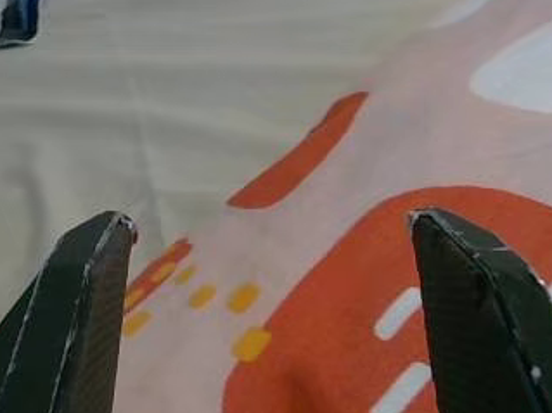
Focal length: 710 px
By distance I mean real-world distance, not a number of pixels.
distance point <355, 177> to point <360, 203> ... 1.1 centimetres.
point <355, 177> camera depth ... 18.7 centimetres.
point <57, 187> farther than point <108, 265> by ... 39.2 centimetres.
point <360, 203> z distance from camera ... 17.9 centimetres.
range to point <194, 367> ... 16.1 centimetres.
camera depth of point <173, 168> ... 46.4 centimetres.
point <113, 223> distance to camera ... 10.1 centimetres.
